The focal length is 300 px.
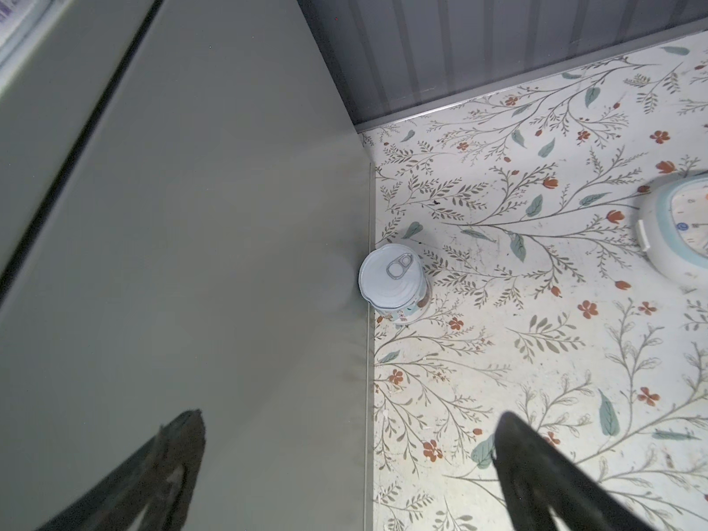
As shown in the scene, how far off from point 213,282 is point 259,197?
0.069 meters

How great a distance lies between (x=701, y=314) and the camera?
274 millimetres

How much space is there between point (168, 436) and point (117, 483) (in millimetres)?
14

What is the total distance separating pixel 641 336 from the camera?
283mm

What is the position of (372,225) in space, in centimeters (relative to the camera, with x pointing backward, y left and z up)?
(-43.8, -2.6, 5.6)

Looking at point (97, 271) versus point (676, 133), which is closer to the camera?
point (97, 271)

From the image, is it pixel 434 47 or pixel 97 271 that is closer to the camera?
pixel 97 271

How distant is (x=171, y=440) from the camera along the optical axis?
3.04 inches

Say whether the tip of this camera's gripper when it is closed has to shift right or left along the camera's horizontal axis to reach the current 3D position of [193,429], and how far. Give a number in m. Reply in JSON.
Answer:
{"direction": "left", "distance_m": 0.044}

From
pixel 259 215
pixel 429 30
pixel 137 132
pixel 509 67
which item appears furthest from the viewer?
pixel 509 67

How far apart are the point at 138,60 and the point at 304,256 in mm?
156

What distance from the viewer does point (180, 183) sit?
0.142m

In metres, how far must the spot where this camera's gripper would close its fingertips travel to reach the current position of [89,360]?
0.090

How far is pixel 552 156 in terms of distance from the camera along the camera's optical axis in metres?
0.382

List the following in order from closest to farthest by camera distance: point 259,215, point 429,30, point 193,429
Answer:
point 193,429
point 259,215
point 429,30

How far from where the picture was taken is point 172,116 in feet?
0.463

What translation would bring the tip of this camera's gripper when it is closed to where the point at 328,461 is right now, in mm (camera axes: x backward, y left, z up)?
(-155, 19, -104)

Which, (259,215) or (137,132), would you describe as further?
(259,215)

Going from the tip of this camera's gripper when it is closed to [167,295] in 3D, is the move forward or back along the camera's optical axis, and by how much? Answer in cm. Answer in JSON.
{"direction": "forward", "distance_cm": 3.5}

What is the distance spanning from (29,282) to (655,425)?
1.346 feet

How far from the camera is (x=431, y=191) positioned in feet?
1.415

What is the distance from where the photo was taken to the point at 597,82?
0.397 meters

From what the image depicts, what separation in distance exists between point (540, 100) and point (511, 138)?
69mm

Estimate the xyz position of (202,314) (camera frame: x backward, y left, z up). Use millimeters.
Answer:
(-148, 76, -23)

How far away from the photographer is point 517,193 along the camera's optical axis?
382 millimetres

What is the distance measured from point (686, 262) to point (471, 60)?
370mm

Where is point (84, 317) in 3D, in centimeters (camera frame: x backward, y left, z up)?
(-10.0, 9.2, -1.6)
